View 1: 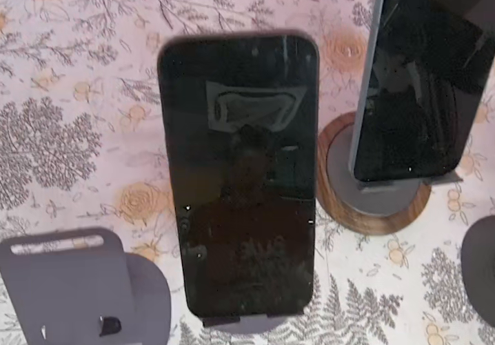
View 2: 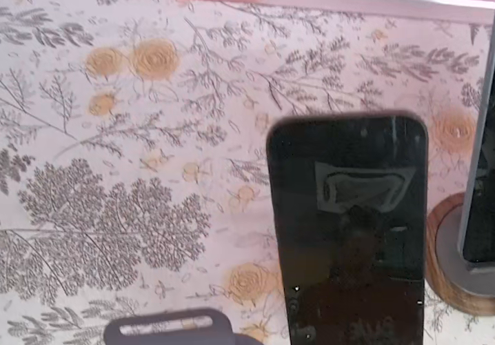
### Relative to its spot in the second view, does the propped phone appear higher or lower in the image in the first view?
Higher.

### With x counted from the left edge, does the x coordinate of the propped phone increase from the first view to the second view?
Yes.

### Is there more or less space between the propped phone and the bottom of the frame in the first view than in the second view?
More.

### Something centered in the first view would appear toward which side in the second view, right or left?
Right.

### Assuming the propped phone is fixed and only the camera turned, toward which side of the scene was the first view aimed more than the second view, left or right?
Right.

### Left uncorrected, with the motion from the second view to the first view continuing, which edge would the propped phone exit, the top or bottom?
Top.

